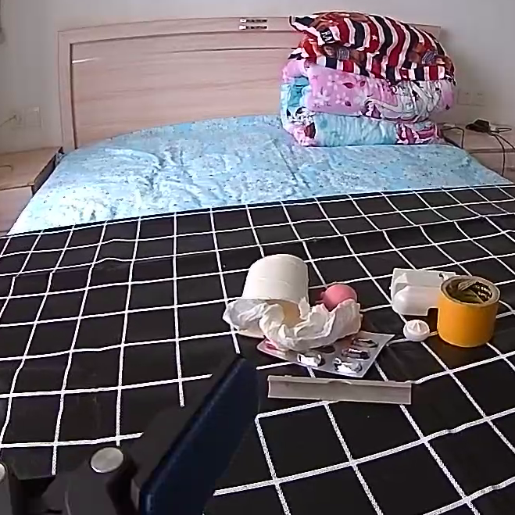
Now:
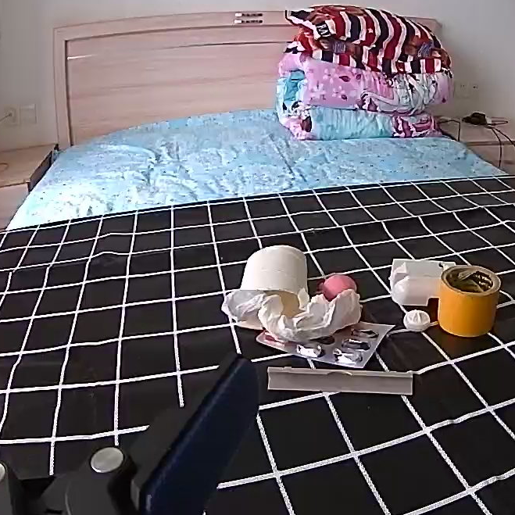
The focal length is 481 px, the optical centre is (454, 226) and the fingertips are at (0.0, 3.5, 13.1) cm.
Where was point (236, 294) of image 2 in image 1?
[238, 302]
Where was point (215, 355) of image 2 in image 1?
[215, 359]
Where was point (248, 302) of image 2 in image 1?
[250, 311]
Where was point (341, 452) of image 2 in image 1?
[340, 460]
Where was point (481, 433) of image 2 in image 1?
[478, 442]
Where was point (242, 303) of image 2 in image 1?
[244, 312]
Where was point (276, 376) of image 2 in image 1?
[276, 384]
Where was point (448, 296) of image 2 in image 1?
[447, 306]
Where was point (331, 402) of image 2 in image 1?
[330, 411]
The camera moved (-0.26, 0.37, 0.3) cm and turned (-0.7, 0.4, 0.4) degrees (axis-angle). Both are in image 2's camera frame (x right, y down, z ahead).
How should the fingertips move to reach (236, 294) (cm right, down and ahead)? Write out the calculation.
Match in image 1: (238, 302)
Lens distortion: too large to triangulate
Depth ≈ 30.4 cm
Right of the camera ≈ -15.0 cm
Down from the camera ≈ 4.7 cm
From the fingertips = (right, down, depth) - fingertips = (-15.0, 4.7, 30.4) - (0.0, 3.5, 13.1) = (-15.0, 1.2, 17.3) cm
Between the fingers? no
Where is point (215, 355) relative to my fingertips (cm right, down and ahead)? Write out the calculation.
Match in image 1: (215, 359)
Lens distortion: too large to triangulate
Depth ≈ 30.8 cm
Right of the camera ≈ -17.3 cm
Down from the camera ≈ 9.4 cm
From the fingertips = (right, down, depth) - fingertips = (-17.3, 9.4, 30.8) - (0.0, 3.5, 13.1) = (-17.3, 5.9, 17.7) cm
Between the fingers? no
